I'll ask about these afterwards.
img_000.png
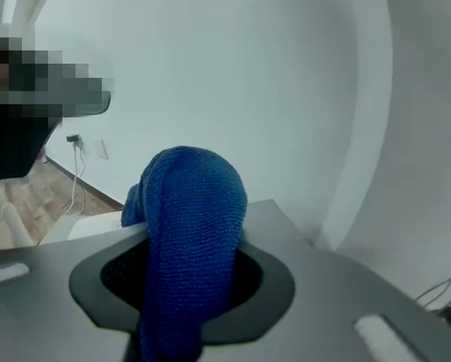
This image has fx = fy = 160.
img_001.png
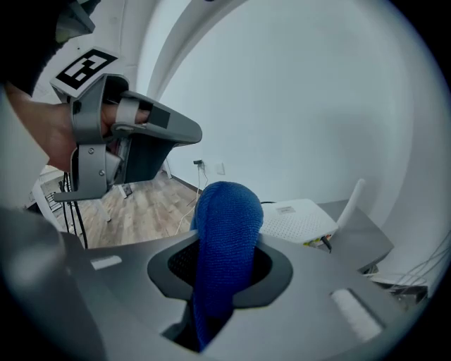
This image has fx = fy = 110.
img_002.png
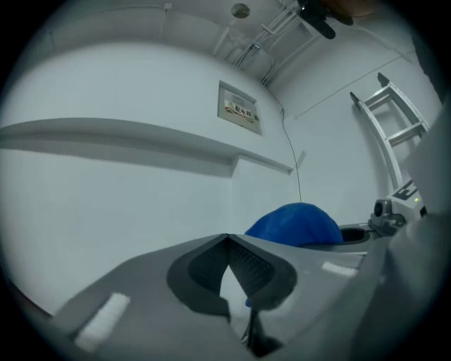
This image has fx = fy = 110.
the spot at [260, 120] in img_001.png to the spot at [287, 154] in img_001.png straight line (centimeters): 18.3
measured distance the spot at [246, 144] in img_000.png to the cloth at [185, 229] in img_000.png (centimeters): 30.2
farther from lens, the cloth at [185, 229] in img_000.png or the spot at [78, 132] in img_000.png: spot at [78, 132] in img_000.png
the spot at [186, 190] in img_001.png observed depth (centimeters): 131.4
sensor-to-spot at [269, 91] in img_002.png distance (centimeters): 134.0
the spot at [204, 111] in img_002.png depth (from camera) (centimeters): 60.5
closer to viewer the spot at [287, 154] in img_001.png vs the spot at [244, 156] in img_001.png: spot at [287, 154] in img_001.png
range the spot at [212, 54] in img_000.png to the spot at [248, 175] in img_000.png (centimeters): 27.7
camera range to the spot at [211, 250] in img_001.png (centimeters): 6.9
